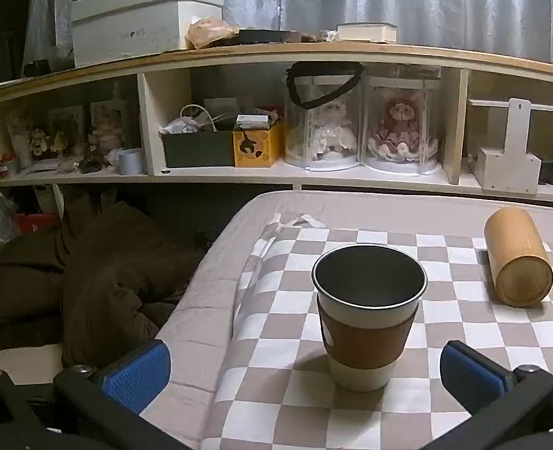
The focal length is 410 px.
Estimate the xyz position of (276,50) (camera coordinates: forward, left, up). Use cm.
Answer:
(76.0, 0.5, 34.5)

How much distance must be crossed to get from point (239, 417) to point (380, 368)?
0.116 m

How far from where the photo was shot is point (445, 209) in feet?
2.319

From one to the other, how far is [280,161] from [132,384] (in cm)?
88.2

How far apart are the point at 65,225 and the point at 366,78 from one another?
0.795 meters

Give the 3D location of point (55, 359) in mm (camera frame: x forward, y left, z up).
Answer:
(723, 460, -266)

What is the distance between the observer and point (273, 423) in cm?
28.8

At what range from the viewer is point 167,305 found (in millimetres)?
601

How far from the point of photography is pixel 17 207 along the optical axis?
1.113 metres

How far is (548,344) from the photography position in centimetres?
32.7

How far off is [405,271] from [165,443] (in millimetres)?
265

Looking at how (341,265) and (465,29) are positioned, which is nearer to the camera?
(341,265)

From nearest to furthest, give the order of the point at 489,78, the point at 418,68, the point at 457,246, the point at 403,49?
the point at 457,246 < the point at 403,49 < the point at 418,68 < the point at 489,78

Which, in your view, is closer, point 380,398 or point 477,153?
point 380,398

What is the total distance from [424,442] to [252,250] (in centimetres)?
38.7

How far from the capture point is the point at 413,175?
2.770 ft

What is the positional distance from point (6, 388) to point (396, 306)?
231mm

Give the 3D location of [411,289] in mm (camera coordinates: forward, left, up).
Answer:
(290, -100, -48)

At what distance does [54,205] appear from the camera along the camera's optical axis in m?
1.069

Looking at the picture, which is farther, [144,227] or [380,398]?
[144,227]

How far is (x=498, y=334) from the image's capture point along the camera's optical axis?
0.352 metres

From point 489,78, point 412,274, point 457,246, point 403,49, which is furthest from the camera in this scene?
point 489,78

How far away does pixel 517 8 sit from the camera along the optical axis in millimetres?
842
